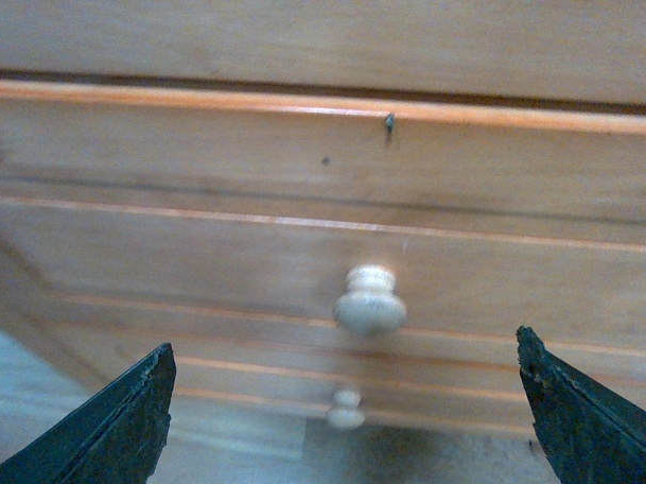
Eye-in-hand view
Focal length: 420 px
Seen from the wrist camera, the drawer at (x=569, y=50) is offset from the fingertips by 4.2 cm to the right.
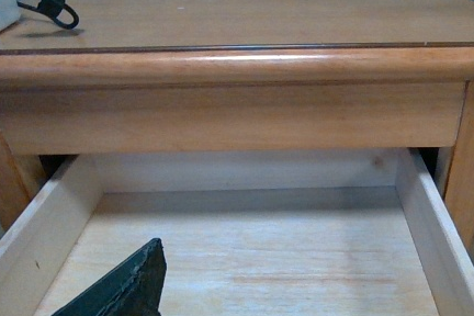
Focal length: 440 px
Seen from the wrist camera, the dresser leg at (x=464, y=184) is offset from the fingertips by 14.0 cm to the right.
